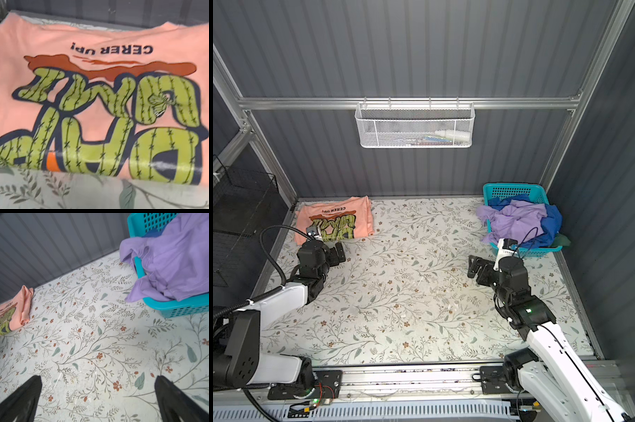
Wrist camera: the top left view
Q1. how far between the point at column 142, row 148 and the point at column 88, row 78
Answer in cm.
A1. about 11.5 cm

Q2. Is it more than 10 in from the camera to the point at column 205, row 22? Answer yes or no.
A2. yes

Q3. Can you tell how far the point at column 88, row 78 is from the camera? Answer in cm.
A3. about 30.9 cm

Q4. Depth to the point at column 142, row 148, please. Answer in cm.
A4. about 23.0 cm

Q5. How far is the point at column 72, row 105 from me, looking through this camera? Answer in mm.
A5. about 261 mm

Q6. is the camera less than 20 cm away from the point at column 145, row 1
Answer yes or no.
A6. no

